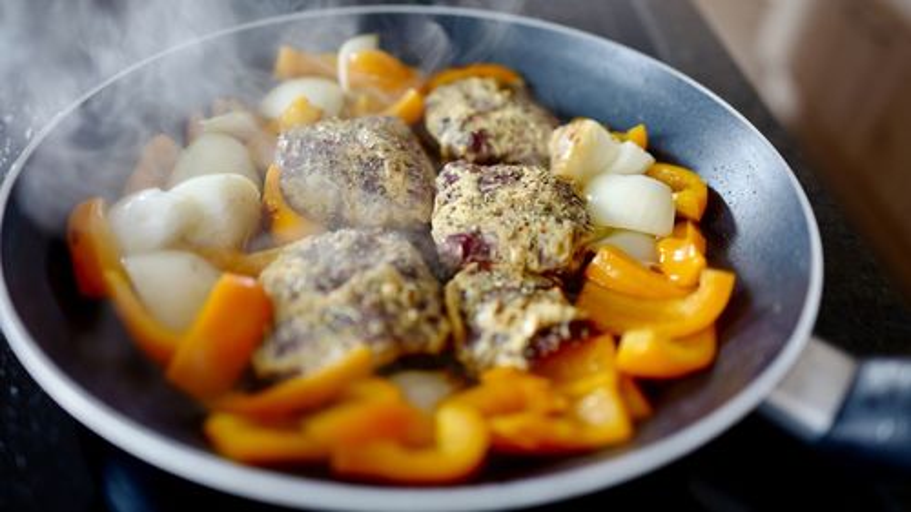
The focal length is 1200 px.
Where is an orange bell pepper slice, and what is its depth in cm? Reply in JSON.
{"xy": [321, 427], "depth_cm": 34.2}
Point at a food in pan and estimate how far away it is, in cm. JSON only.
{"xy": [407, 270], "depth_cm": 39.4}
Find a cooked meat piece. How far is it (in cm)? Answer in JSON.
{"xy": [350, 301], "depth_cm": 37.6}
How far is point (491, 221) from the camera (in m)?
0.43
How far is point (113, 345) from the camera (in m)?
0.37
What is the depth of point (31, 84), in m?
0.50
